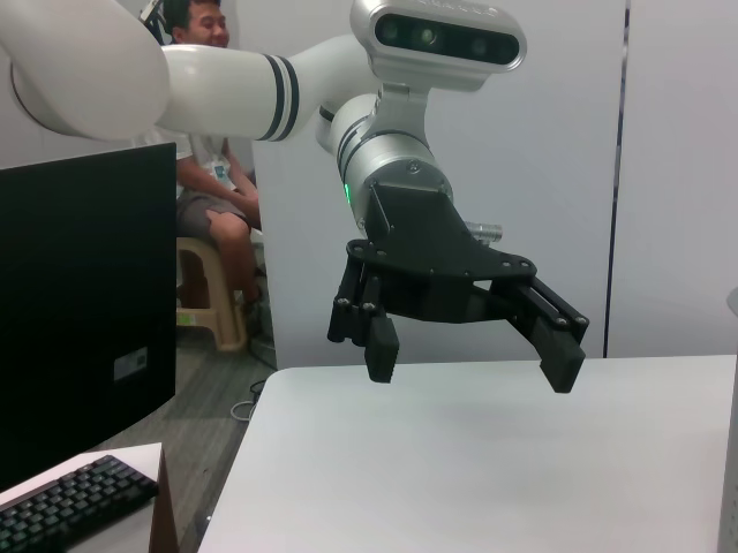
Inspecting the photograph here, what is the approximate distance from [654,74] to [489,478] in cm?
43.0

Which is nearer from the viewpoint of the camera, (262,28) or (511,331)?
(262,28)

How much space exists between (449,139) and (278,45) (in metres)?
0.20

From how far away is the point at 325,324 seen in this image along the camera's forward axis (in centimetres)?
83.4

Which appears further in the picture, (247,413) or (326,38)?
(247,413)

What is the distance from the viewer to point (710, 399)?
26.67 inches

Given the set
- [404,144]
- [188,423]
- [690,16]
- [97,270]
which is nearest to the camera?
[404,144]

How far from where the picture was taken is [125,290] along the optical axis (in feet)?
2.72

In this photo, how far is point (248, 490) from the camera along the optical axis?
0.58m

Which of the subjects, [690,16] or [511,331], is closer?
[690,16]

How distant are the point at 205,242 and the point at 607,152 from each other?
6.337ft

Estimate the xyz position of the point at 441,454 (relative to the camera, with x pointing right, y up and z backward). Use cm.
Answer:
(5.7, -15.2, -61.3)

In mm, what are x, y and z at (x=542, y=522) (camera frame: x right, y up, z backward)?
(124, -180, -523)

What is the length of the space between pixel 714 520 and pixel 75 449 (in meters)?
0.70

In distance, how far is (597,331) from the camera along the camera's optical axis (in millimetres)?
824

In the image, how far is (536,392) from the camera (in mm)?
707

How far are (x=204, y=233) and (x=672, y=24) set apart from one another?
192.3 centimetres

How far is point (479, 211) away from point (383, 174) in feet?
1.22

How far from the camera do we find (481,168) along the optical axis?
2.474ft

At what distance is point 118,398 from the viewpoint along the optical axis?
877mm

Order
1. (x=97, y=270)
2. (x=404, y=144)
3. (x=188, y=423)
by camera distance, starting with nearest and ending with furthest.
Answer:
(x=404, y=144), (x=97, y=270), (x=188, y=423)

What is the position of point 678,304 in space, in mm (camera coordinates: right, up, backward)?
(344, -27, -802)

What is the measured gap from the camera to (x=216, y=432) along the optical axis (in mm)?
2107
